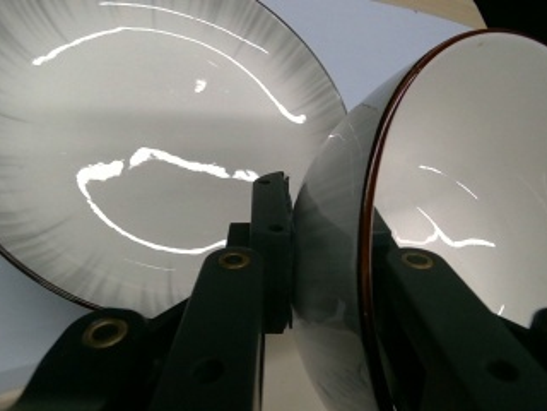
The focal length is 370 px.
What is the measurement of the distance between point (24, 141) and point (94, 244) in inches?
1.97

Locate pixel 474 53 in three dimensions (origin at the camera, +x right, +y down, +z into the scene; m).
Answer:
(0.055, -0.041, 0.100)

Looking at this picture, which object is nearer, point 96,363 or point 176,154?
point 96,363

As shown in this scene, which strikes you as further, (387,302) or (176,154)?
(176,154)

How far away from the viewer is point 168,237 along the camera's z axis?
16.8 cm

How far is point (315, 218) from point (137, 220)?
0.345ft

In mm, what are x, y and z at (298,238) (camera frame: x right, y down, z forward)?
(6, 8, 90)

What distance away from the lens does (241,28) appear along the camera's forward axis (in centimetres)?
21.5

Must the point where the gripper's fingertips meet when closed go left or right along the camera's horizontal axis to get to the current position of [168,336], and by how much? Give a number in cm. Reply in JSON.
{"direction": "left", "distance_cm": 2.9}

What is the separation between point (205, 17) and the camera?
208 mm

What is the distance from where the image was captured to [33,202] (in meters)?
0.142

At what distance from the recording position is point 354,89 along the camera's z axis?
271mm

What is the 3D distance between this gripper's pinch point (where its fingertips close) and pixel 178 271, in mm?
75

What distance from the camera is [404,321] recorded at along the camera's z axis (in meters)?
0.060

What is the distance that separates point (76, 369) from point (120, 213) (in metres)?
0.121

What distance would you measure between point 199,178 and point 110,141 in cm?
4.4

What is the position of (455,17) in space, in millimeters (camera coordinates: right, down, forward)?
(221, -227, 444)

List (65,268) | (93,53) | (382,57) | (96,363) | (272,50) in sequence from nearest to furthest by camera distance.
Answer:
1. (96,363)
2. (65,268)
3. (93,53)
4. (272,50)
5. (382,57)

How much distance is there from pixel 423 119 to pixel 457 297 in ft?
0.309

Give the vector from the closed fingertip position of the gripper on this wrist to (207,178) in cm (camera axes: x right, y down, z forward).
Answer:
(-4.4, -2.1, 7.5)

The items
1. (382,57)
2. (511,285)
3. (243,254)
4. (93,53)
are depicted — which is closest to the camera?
(243,254)

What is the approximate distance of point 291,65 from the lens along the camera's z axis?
21.9cm

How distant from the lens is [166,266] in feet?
0.530

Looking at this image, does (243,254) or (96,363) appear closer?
(96,363)

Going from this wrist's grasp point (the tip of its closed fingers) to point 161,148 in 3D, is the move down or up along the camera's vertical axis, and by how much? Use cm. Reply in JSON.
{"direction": "up", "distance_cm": 3.6}

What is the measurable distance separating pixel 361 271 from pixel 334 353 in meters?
0.021

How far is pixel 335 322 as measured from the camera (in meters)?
0.074
